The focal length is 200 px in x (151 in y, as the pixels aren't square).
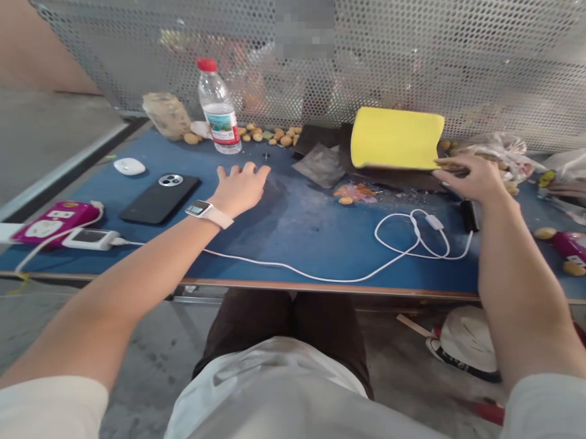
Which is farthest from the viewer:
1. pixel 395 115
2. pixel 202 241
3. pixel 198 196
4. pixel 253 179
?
pixel 395 115

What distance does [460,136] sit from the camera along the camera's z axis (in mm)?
598

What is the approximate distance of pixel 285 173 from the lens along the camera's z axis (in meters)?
0.480

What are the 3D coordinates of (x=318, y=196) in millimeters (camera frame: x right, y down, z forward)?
(55, -65, 440)

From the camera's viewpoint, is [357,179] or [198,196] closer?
[198,196]

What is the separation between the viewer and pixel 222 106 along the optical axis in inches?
16.97

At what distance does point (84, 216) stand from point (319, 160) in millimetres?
463

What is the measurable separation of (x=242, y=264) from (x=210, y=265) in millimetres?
50

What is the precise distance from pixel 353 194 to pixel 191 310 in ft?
3.504

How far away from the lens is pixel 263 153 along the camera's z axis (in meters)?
0.534

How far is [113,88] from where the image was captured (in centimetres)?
54.2

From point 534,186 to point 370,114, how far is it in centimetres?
52.2

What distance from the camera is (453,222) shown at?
420 millimetres

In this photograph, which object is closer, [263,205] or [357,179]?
[263,205]

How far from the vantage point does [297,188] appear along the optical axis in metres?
0.450

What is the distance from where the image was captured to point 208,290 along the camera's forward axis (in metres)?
1.085

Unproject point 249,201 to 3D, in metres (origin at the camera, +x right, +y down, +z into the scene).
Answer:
(-0.075, -0.041, 0.361)

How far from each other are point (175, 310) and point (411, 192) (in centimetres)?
119.2

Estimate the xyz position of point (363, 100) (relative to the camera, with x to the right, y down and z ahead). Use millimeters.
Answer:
(183, -412, 532)

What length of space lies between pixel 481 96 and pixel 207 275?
81.0cm

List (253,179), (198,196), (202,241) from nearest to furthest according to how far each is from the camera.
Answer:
(202,241), (253,179), (198,196)

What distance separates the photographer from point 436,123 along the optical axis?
495 millimetres

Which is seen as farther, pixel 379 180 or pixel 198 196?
pixel 379 180
